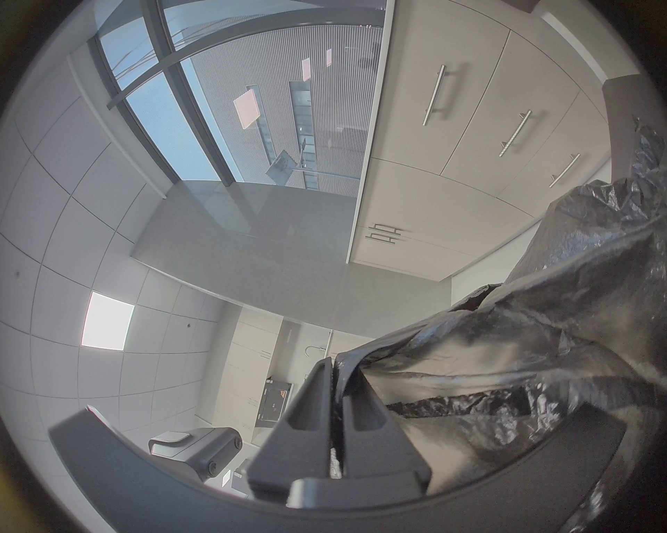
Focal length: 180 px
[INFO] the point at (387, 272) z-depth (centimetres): 115.3
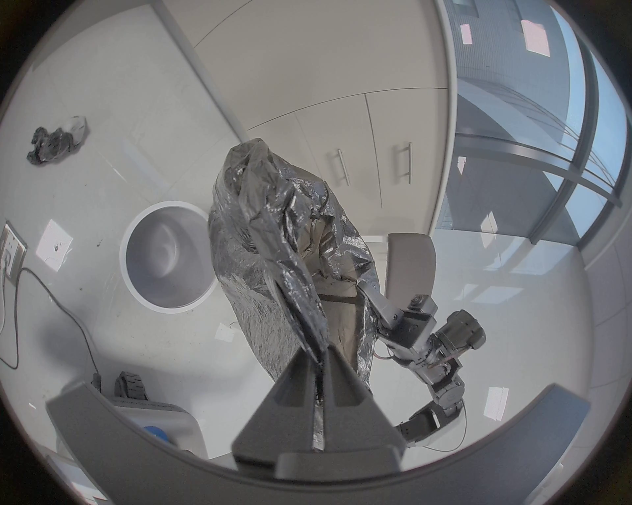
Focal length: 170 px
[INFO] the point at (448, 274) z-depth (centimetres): 110.3
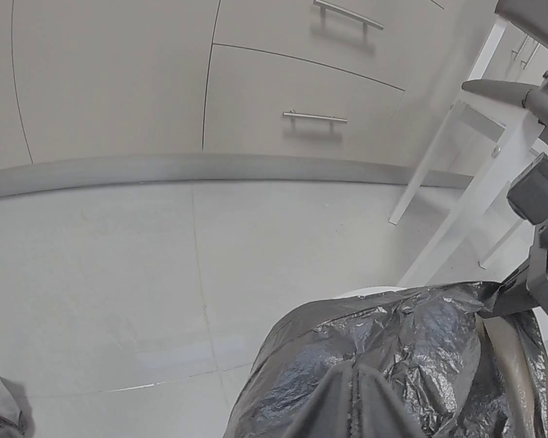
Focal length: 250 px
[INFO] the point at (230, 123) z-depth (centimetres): 51.6
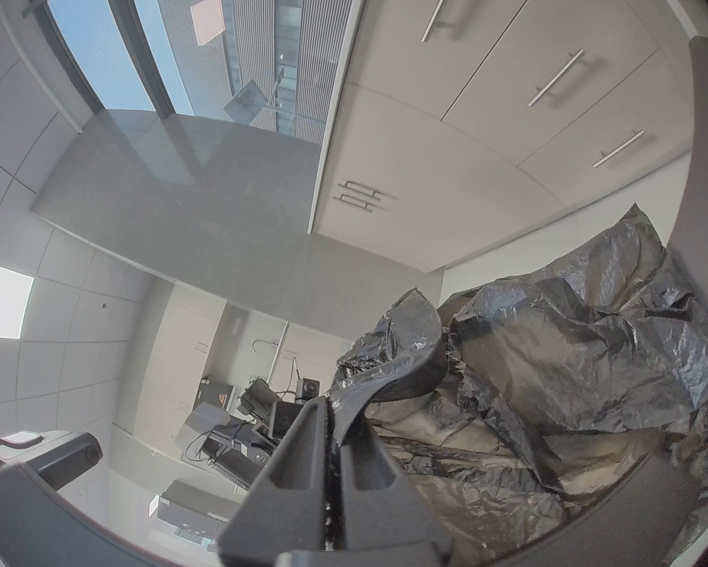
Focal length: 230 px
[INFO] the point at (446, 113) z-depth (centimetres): 39.1
